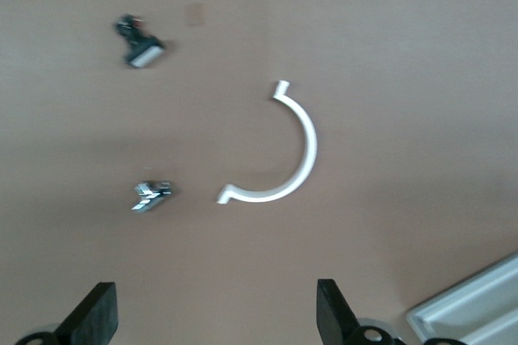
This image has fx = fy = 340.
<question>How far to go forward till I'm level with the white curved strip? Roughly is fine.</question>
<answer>33cm</answer>
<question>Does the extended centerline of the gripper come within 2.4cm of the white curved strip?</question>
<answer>yep</answer>
